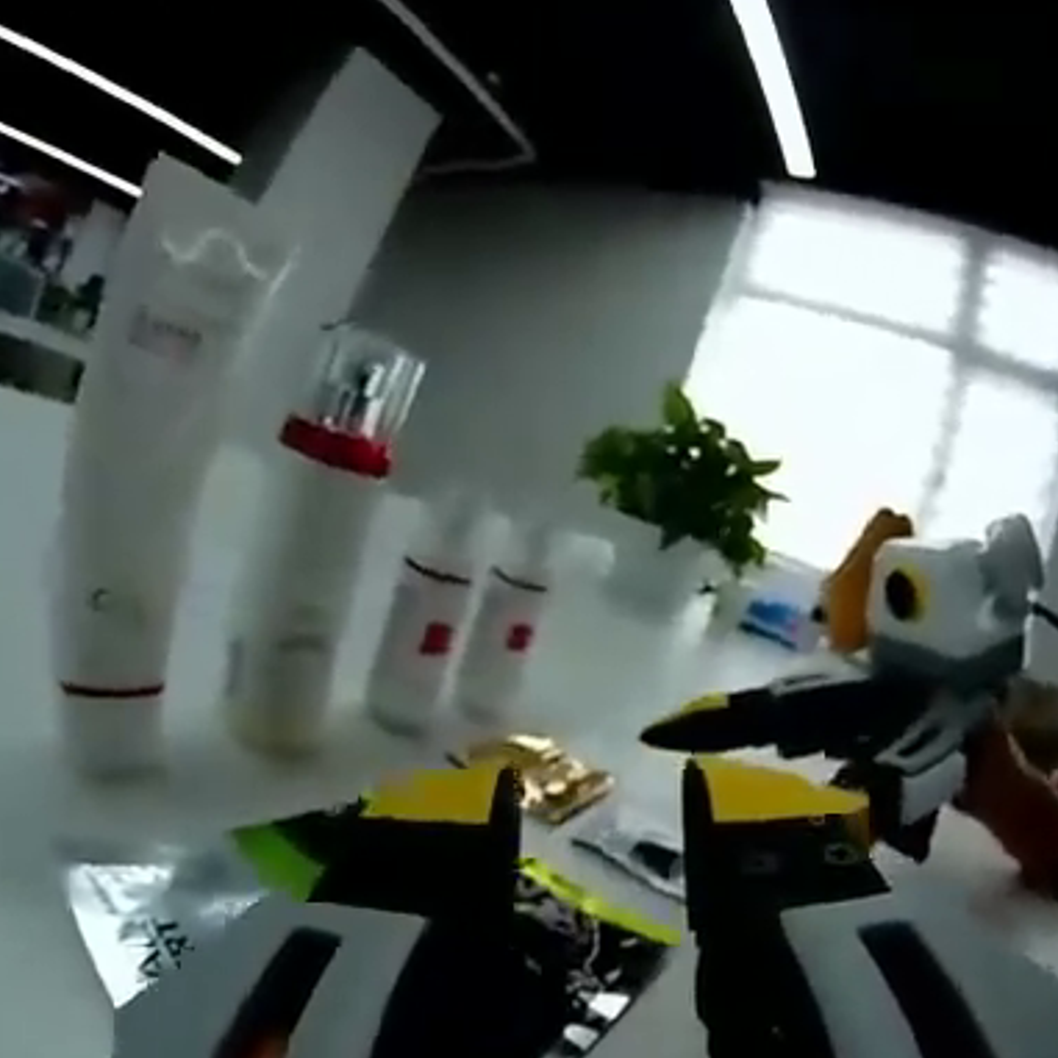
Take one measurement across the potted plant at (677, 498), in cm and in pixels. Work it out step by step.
Actual size ~ 31.5 cm
Opposite edges: (629, 429), (726, 568)
Size in the image = sqrt((726 - 629)**2 + (568 - 429)**2) = 169 px
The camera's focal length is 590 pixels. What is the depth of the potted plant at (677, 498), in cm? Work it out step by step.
Distance = focal length * actual size / size in the image = 590 * 31.5 / 169 = 110.0 cm
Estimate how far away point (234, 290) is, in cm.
16.5
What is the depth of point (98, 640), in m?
0.144
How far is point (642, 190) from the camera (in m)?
2.975
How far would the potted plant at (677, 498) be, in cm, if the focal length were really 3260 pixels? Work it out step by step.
Distance = focal length * actual size / size in the image = 3260 * 31.5 / 169 = 607.6 cm
